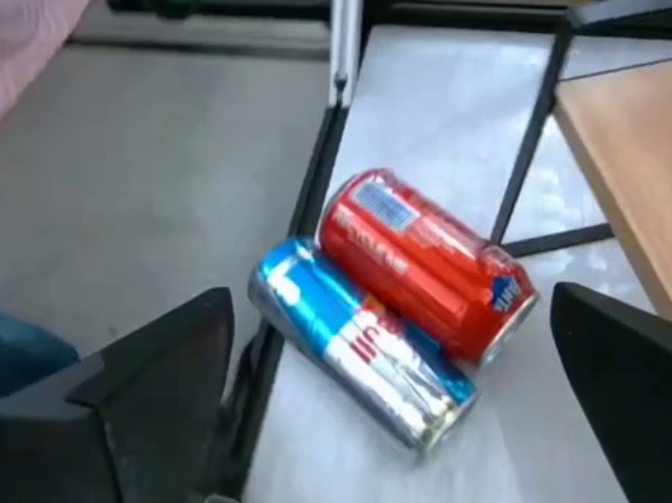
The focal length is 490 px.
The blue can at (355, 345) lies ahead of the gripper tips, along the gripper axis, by 0.118m.
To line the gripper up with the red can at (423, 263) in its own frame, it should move 0.030m to the right and 0.051m down.
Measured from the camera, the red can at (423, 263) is 0.258m away.
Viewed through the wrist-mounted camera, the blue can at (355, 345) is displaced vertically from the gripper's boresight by 0.087m down.
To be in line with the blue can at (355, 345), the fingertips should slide 0.006m to the left.
